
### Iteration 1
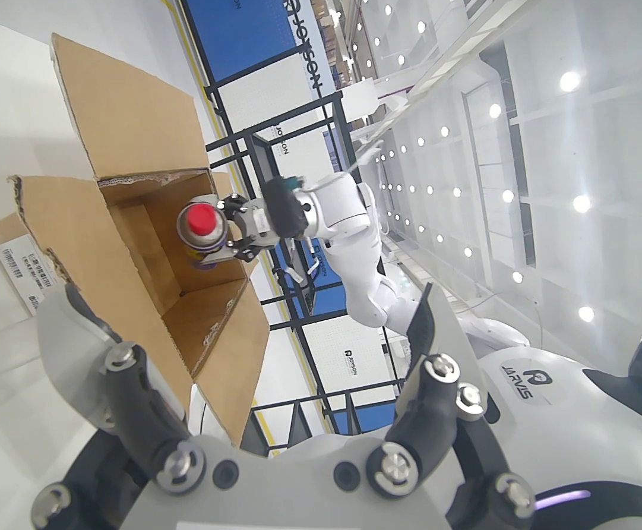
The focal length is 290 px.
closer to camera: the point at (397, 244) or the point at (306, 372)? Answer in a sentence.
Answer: Between the point at (306, 372) and the point at (397, 244), the nearer to the camera turns out to be the point at (306, 372).
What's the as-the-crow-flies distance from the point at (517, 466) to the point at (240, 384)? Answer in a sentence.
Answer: In the real scene, the point at (517, 466) and the point at (240, 384) are separated by 37 centimetres, point to point.
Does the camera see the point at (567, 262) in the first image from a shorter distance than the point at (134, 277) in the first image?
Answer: No

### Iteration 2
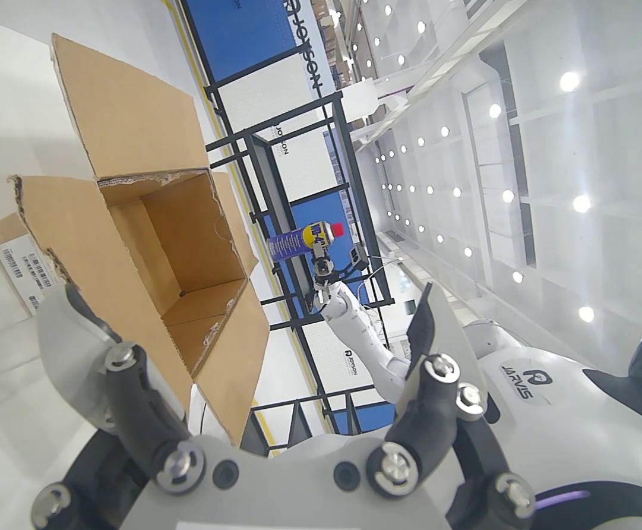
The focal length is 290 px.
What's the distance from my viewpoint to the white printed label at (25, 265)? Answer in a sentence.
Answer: The distance between the lens and the white printed label at (25, 265) is 26 centimetres.
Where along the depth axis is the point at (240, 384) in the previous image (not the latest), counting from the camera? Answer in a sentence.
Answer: The camera sees the point at (240, 384) in the previous image (not the latest) at a depth of 40 centimetres.
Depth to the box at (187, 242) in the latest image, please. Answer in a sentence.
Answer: The distance from the camera to the box at (187, 242) in the latest image is 55 centimetres.
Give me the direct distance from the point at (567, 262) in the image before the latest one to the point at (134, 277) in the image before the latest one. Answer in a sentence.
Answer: The point at (567, 262) in the image before the latest one and the point at (134, 277) in the image before the latest one are 556 centimetres apart.
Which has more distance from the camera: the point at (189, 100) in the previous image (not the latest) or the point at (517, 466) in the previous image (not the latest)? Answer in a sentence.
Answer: Of the two, the point at (517, 466) in the previous image (not the latest) and the point at (189, 100) in the previous image (not the latest), the farther is the point at (189, 100) in the previous image (not the latest).
